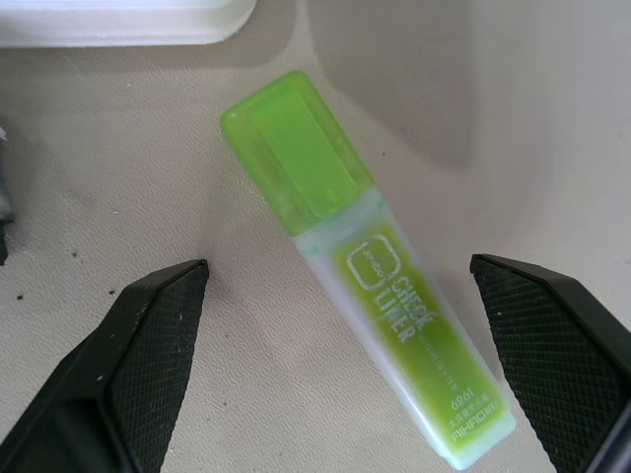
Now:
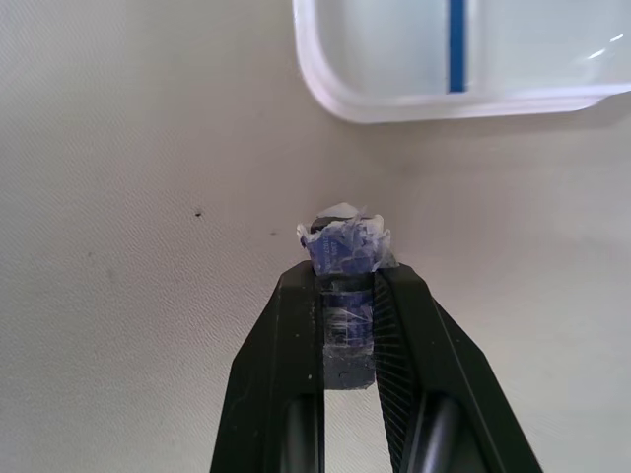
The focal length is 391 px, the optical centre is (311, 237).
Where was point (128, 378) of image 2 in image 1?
out of view
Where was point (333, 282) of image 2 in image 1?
moved
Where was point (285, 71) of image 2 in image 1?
out of view
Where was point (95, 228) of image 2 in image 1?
out of view
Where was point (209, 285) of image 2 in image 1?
out of view
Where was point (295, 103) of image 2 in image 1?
out of view
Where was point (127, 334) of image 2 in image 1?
out of view
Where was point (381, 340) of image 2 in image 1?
on the gripper
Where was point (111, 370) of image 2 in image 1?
out of view
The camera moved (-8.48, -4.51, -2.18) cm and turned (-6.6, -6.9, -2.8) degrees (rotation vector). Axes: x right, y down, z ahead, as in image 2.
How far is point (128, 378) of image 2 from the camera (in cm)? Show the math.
Match in image 1: out of view, so can't triangulate
Depth by eye ≈ 12.5 cm
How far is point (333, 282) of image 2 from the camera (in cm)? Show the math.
Match in image 1: it moved, so can't triangulate
Depth by eye ≈ 8.7 cm
